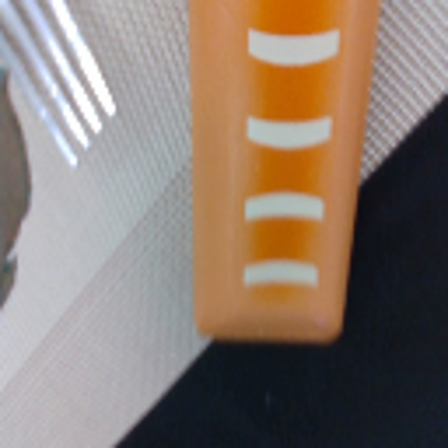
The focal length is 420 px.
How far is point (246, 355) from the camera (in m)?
0.17
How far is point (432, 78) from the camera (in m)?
0.13
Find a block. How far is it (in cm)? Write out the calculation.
Location: (281, 166)
Opposite edges: (194, 171), (358, 171)
Apparent span = 358 − 194 = 164 px
Real span ≈ 4.6 cm
Depth = focal length × real span / apparent span = 420 × 4.6 / 164 = 11.8 cm
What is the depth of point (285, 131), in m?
0.11
